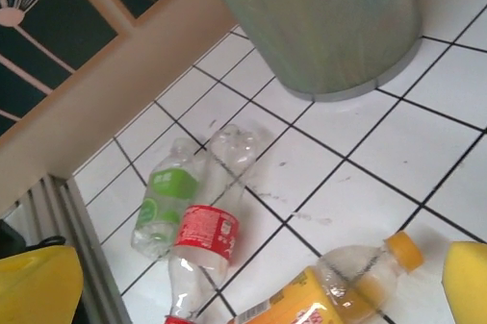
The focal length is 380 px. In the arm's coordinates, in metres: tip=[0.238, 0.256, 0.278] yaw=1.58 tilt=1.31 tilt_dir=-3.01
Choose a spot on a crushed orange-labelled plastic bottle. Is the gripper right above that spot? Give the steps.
Crushed orange-labelled plastic bottle: pixel (301, 312)
Where the gripper would land: below the image
Offset right in the image ≈ -0.063 m
Offset up in the image ≈ 0.067 m
Image right, in the arm's axes = (cos(yaw), sin(yaw)) = (cos(1.58), sin(1.58)) = (-0.009, 1.000)
Image up, in the arm's axes = (-sin(yaw), cos(yaw)) = (-1.000, -0.009)
Move = offset right × image right + offset up × image up = -0.063 × (-0.009, 1.000) + 0.067 × (-1.000, -0.009) = (-0.066, -0.064) m
New position = tip + move = (0.238, 0.256) + (-0.066, -0.064) = (0.172, 0.192) m
Distance to move = √((-0.066)² + (-0.064)²) = 0.092 m
Lined up (within 0.02 m)? 0.092 ≥ 0.02, so no
